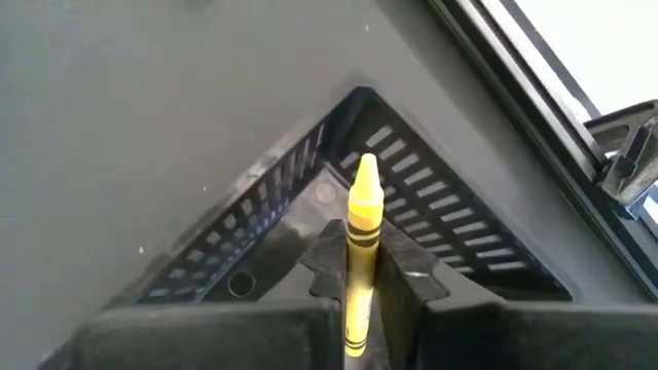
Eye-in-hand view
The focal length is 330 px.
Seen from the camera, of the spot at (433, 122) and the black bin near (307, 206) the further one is the spot at (433, 122).
